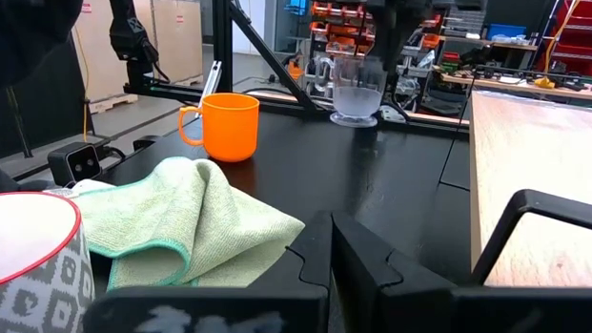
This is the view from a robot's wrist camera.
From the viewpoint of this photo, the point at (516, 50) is 3.44 m away.
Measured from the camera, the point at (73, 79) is 2.42 m away.
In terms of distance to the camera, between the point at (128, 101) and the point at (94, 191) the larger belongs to the point at (128, 101).
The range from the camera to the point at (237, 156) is 0.49 m.
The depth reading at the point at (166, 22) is 3.37 m.
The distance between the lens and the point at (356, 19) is 2.17 m.
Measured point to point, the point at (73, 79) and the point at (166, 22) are 1.34 m apart.
